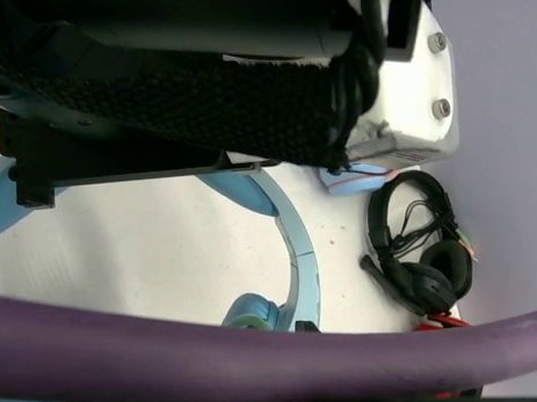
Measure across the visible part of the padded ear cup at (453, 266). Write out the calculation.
True size ≈ 7.4 cm
Opposite edges: (433, 245), (470, 284)
Size in pixels = √((470 - 433)² + (284 - 245)²) = 54 px
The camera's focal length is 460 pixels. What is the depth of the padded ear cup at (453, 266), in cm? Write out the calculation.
Depth = focal length · true size / size in pixels = 460 · 7.4 / 54 = 63.0 cm
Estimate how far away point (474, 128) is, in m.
0.595
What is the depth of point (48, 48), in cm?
8.9
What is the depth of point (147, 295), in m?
0.438
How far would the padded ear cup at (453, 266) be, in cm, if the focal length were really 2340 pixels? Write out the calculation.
Depth = focal length · true size / size in pixels = 2340 · 7.4 / 54 = 320.7 cm
